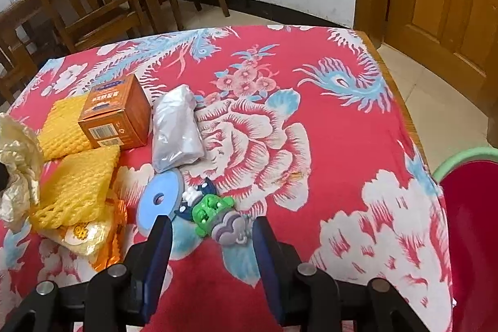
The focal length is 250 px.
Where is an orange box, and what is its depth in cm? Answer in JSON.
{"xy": [114, 115], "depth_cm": 17.5}
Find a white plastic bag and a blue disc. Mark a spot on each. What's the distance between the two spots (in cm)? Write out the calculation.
White plastic bag: at (175, 135), depth ≈ 17.1 cm
Blue disc: at (162, 194), depth ≈ 17.2 cm
Difference across the image ≈ 4.2 cm
Depth difference = 17.2 − 17.1 = 0.1 cm
Total distance = √(difference across the image² + depth difference²) = √(4.2² + 0.1²) = 4.2 cm
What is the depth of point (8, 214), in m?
0.106
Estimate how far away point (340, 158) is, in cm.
16.3
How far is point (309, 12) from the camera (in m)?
1.183
